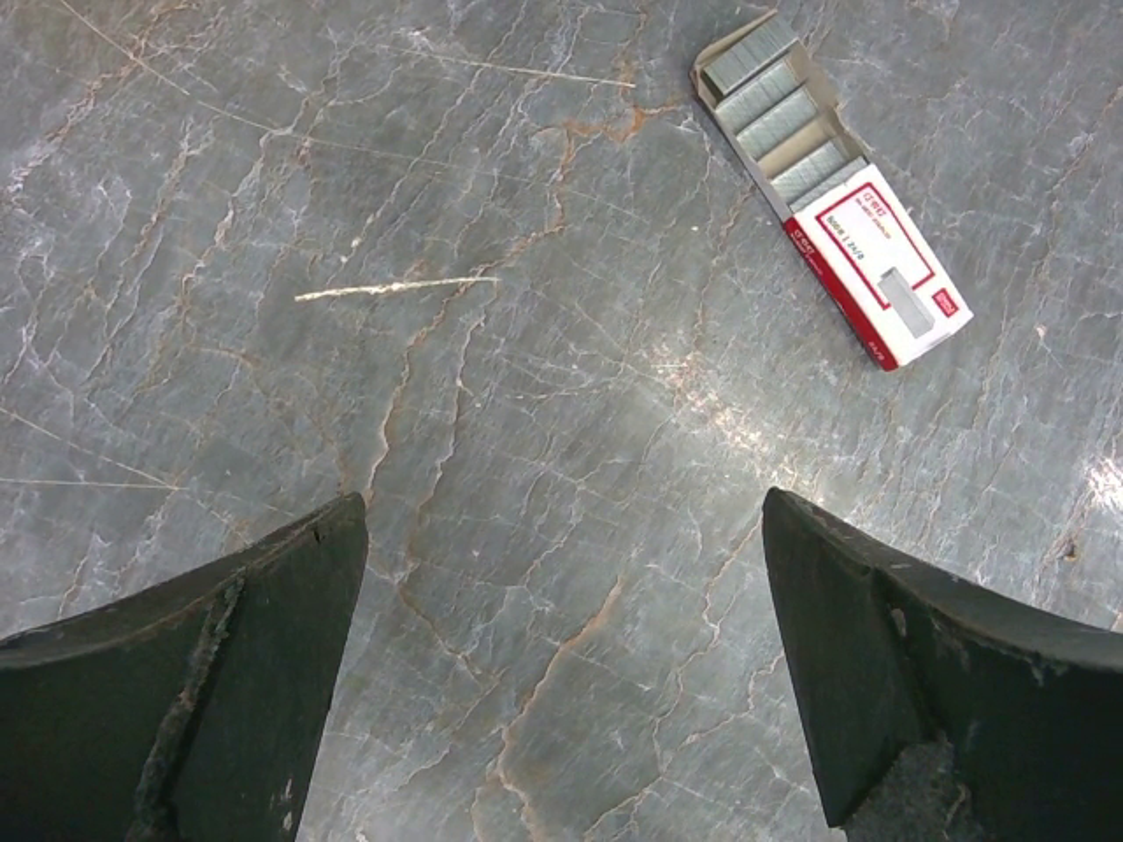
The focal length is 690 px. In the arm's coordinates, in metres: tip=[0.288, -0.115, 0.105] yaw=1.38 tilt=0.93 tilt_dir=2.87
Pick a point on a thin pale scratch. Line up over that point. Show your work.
Thin pale scratch: at (446, 281)
Spot straight below the gripper: (535, 493)
Error right in the picture ~ -0.031 m
Error up in the picture ~ 0.075 m
Picture right, in the arm's axes = (cos(yaw), sin(yaw)) = (cos(1.38), sin(1.38)) = (0.190, 0.982)
Picture up, in the arm's axes = (-sin(yaw), cos(yaw)) = (-0.982, 0.190)
Move = error right * picture right + error up * picture up = -0.031 * (0.190, 0.982) + 0.075 * (-0.982, 0.190) = (-0.080, -0.016) m
New position = tip + move = (0.288, -0.115) + (-0.080, -0.016) = (0.208, -0.131) m
Distance to move = sqrt((-0.080)**2 + (-0.016)**2) = 0.082 m
Lined up to begin with (within 0.02 m)? 0.082 >= 0.02, so no
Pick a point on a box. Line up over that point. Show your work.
Box: at (762, 88)
Spot straight below the gripper: (535, 493)
Error right in the picture ~ 0.086 m
Error up in the picture ~ 0.151 m
Picture right, in the arm's axes = (cos(yaw), sin(yaw)) = (cos(1.38), sin(1.38)) = (0.190, 0.982)
Picture up, in the arm's axes = (-sin(yaw), cos(yaw)) = (-0.982, 0.190)
Move = error right * picture right + error up * picture up = 0.086 * (0.190, 0.982) + 0.151 * (-0.982, 0.190) = (-0.132, 0.113) m
New position = tip + move = (0.288, -0.115) + (-0.132, 0.113) = (0.156, -0.002) m
Distance to move = sqrt((-0.132)**2 + 0.113**2) = 0.174 m
Lined up to begin with (within 0.02 m)? 0.174 >= 0.02, so no
